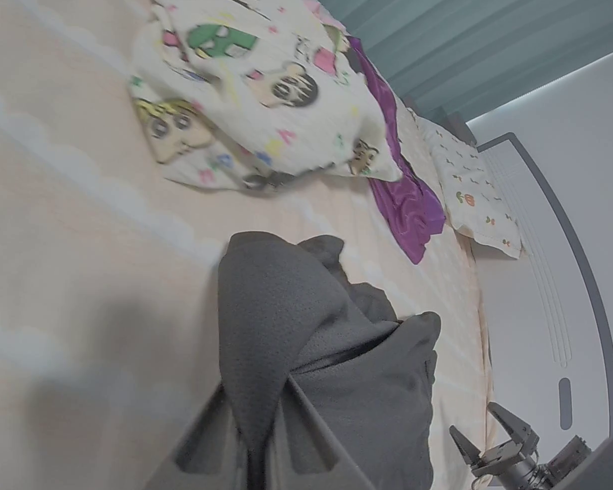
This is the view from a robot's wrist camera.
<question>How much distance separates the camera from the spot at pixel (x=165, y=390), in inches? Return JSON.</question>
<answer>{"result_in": 3.6}</answer>
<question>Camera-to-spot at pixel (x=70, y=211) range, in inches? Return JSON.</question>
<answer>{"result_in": 3.2}</answer>
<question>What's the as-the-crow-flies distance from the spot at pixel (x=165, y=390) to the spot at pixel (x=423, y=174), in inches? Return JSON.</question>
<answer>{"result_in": 33.0}</answer>
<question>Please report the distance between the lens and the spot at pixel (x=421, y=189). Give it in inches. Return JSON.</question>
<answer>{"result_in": 15.9}</answer>
